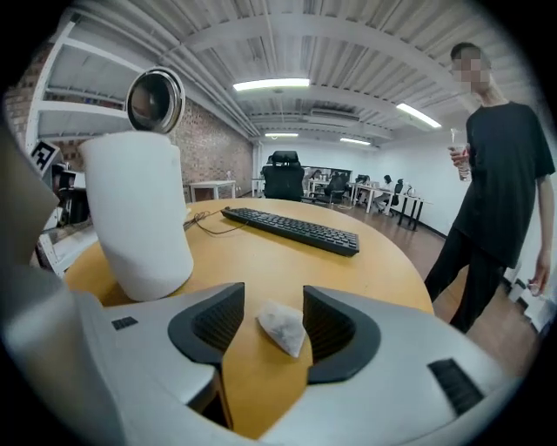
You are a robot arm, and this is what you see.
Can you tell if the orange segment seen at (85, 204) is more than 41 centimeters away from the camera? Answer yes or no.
not in frame
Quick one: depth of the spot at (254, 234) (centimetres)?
36.5 centimeters
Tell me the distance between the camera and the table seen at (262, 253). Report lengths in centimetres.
28.2 centimeters
